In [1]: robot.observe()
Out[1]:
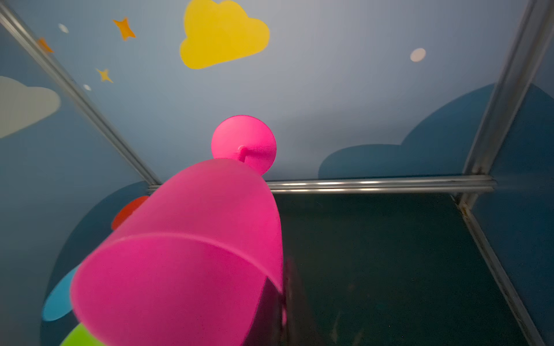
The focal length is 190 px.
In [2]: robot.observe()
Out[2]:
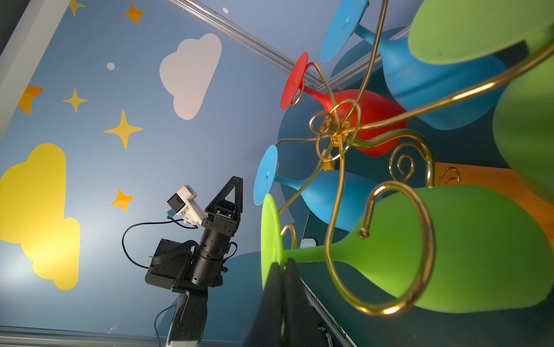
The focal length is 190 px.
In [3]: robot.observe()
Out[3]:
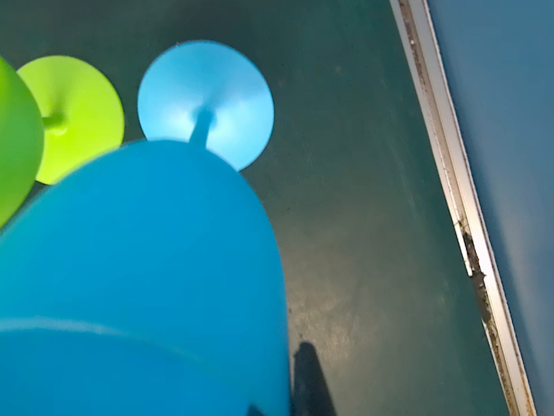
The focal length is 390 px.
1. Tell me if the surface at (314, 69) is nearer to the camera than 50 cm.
yes
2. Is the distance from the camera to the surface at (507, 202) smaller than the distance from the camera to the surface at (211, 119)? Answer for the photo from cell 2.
yes
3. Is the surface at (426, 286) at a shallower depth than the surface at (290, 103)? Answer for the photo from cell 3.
no
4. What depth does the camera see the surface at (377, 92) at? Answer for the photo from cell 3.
roughly 25.2 cm
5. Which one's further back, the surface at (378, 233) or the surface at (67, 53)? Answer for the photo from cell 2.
the surface at (67, 53)
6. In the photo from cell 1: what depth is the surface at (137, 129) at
roughly 74.6 cm
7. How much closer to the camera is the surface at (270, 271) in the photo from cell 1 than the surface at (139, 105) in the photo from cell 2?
56.5 cm
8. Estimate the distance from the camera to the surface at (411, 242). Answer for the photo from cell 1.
roughly 51.5 cm
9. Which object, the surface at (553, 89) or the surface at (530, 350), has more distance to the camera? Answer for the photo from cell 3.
the surface at (530, 350)
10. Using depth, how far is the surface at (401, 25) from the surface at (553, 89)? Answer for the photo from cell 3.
roughly 9.4 cm
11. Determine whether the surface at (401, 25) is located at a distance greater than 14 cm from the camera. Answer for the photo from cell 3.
yes
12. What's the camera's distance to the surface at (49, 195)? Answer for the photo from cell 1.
roughly 62.5 cm
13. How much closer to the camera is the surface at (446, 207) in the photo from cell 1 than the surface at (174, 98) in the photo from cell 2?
12.0 cm
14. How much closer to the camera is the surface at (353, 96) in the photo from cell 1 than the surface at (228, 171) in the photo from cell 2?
24.3 cm
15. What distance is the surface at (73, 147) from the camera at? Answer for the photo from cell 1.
roughly 68.7 cm
